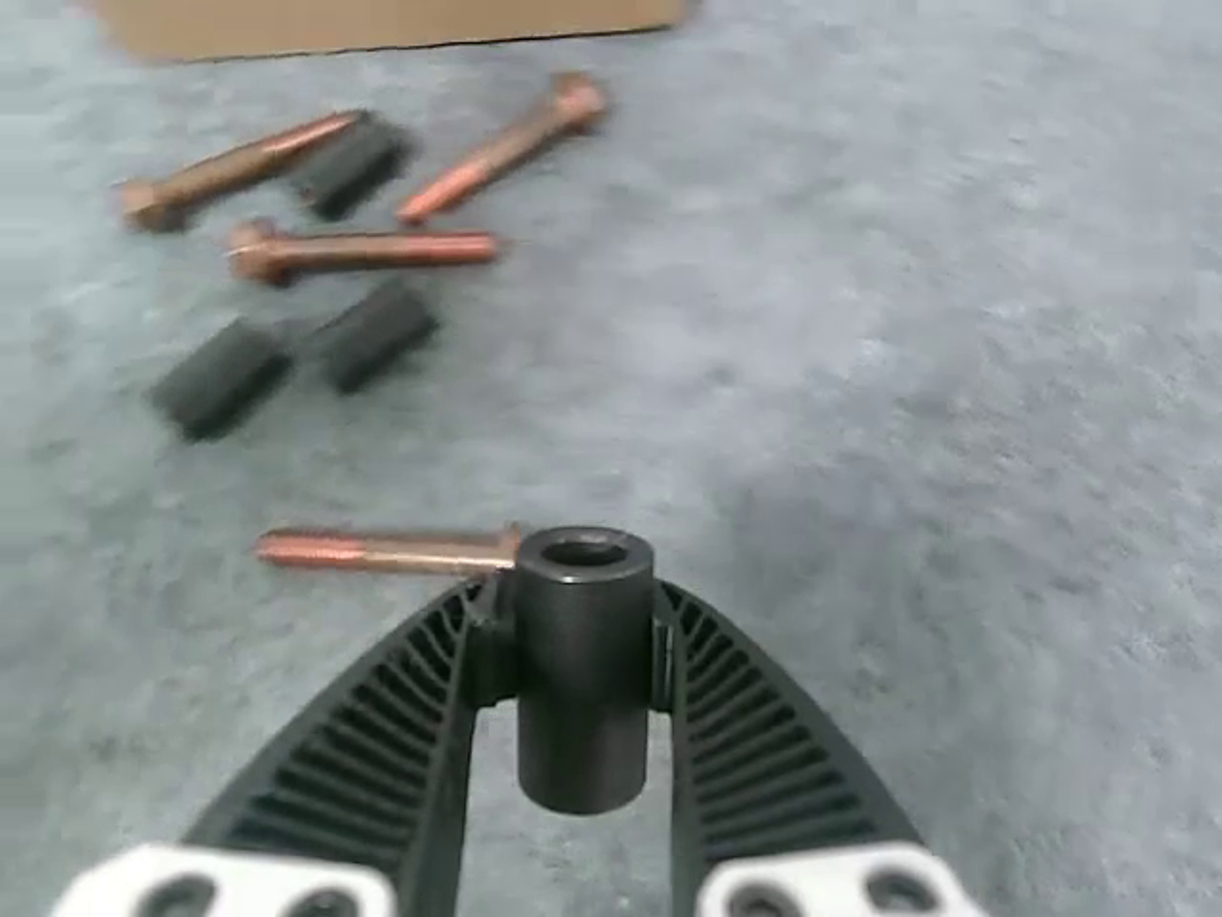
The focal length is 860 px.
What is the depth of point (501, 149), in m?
0.27
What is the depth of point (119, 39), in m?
0.27
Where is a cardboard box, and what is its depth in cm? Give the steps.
Position in the image: (172, 29)
Edge pixels: (111, 29), (640, 29)
Span in pixels = 640 - 111 = 529 px
Physical span ≈ 16.6 cm
Distance from the camera = focal length · physical span / span in pixels = 860 · 16.6 / 529 = 27.0 cm
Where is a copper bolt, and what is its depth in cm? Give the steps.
Position in the image: (575, 104)
Edge pixels: (440, 211), (595, 83)
Span in pixels = √((595 - 440)² + (211 - 83)²) = 201 px
Physical span ≈ 6.3 cm
Distance from the camera = focal length · physical span / span in pixels = 860 · 6.3 / 201 = 27.0 cm
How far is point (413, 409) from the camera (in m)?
0.24
